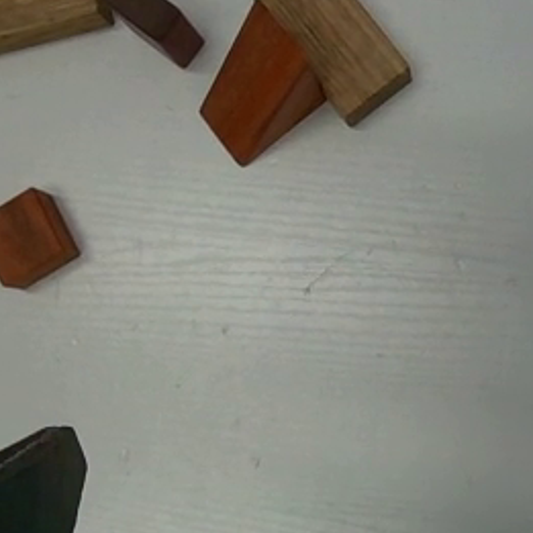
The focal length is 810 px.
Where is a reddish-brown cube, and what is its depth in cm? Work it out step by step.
Position in the image: (25, 235)
Edges: (8, 203), (44, 275)
Size in the image = sqrt((44 - 8)**2 + (275 - 203)**2) = 80 px
Physical size ~ 3.1 cm
Depth = focal length * physical size / size in the image = 810 * 3.1 / 80 = 31.4 cm
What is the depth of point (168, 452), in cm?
30.9
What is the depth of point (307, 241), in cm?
30.3
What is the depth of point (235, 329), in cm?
30.6
